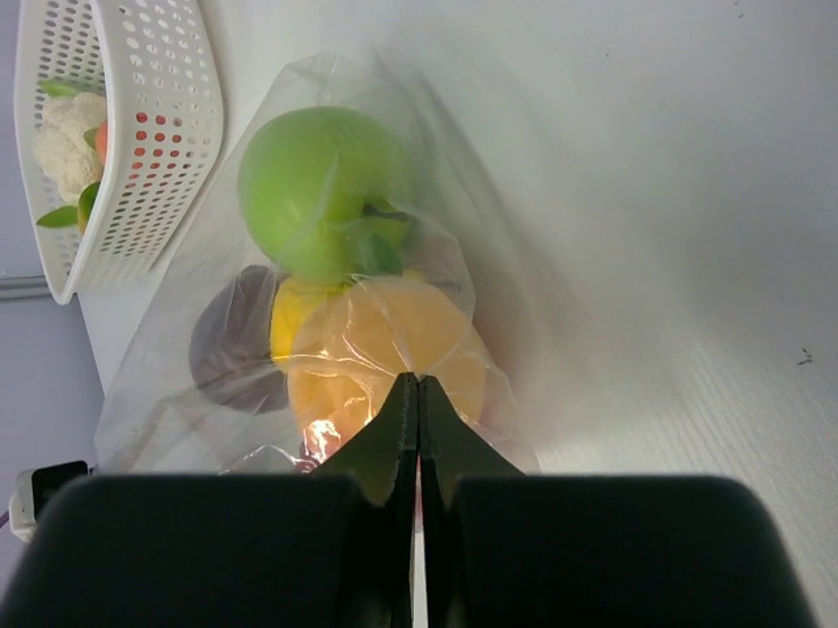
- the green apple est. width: 7.4 centimeters.
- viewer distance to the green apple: 20.2 centimeters.
